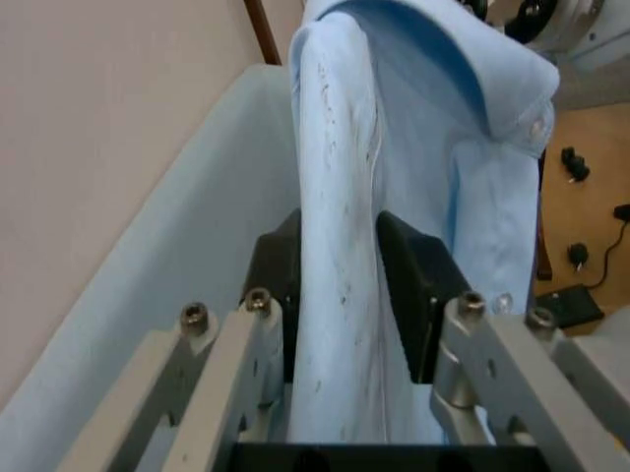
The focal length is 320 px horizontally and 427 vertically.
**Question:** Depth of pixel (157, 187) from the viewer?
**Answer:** 65.9 cm

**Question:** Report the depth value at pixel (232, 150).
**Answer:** 79.7 cm

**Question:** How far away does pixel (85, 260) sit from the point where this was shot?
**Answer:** 54.2 cm

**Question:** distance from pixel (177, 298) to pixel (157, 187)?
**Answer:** 17.9 cm

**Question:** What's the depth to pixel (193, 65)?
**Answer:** 75.2 cm

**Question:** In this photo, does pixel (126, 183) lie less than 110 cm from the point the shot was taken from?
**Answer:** Yes

